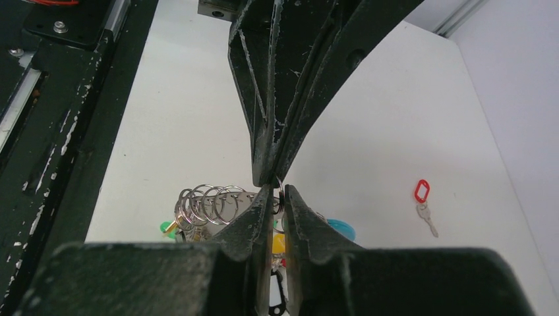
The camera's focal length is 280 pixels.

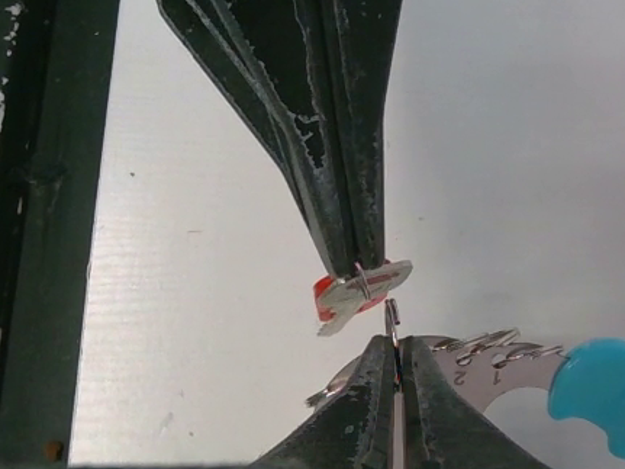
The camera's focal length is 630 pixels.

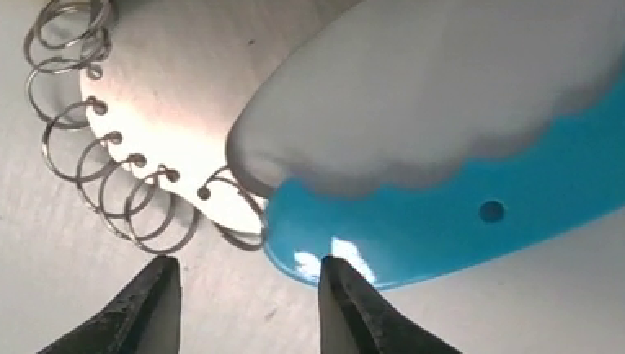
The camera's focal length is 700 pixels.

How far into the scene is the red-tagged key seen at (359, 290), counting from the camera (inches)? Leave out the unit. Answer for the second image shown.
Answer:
6
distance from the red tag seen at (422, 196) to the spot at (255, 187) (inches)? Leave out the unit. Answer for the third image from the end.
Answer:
11
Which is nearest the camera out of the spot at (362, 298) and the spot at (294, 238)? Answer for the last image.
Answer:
spot at (362, 298)
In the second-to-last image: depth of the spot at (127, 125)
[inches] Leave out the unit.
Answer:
11
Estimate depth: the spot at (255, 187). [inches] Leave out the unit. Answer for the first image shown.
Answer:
14
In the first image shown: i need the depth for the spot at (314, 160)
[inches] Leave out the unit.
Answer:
16
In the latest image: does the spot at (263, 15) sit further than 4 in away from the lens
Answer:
Yes
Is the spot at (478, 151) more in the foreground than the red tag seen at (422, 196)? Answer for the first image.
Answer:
No
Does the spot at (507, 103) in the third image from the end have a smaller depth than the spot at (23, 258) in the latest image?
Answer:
No
